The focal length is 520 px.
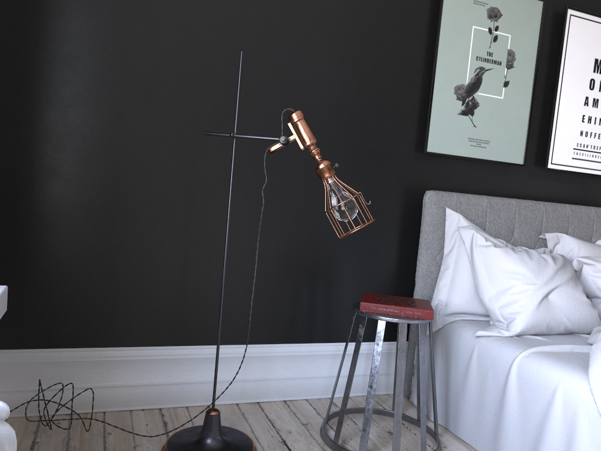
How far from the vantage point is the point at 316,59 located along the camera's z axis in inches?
115

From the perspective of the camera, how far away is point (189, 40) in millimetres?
2670

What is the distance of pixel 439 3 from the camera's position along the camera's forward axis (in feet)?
10.2

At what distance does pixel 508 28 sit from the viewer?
3296mm

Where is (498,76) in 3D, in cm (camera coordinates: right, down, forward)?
(126, -102, 331)

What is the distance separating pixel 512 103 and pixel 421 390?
200cm

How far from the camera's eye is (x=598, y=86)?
361 centimetres

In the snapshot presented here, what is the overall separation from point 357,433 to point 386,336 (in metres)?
0.75

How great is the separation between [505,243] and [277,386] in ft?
5.18

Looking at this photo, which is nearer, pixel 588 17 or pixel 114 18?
pixel 114 18

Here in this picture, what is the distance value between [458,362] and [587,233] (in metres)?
1.53

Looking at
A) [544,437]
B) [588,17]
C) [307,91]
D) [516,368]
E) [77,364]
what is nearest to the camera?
[544,437]

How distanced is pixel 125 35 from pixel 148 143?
530mm

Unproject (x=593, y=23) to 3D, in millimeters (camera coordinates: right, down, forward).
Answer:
(1993, -1441, 3538)

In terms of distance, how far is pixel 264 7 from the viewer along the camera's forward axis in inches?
110

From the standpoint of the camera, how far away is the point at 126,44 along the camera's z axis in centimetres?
257

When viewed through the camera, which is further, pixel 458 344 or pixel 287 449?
pixel 458 344

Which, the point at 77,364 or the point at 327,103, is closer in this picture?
the point at 77,364

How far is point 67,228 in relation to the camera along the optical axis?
8.42 ft

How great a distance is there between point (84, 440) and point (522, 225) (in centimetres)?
279

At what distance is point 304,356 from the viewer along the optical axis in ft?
10.1

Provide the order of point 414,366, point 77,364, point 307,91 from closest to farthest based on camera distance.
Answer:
point 77,364 → point 307,91 → point 414,366

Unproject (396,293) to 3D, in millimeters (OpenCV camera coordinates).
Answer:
(604, 361, 3275)
